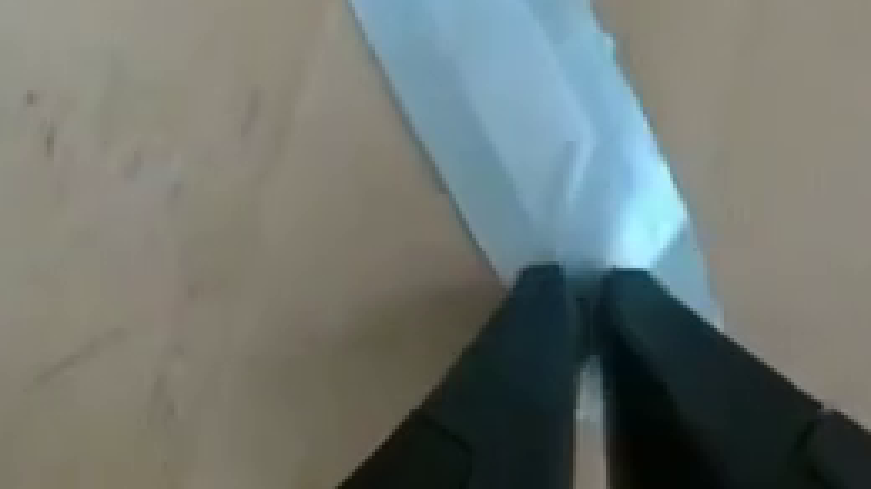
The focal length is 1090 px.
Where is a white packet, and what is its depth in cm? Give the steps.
Pixel: (490, 41)
Edges: (434, 158), (616, 66)
Size in pixels = √((616 − 434)² + (158 − 66)²) = 204 px
Real size ≈ 1.8 cm
Distance from the camera = focal length × real size / size in pixels = 1090 × 1.8 / 204 = 9.6 cm
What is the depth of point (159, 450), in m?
0.089
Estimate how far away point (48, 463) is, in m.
0.088
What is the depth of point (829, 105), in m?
0.097
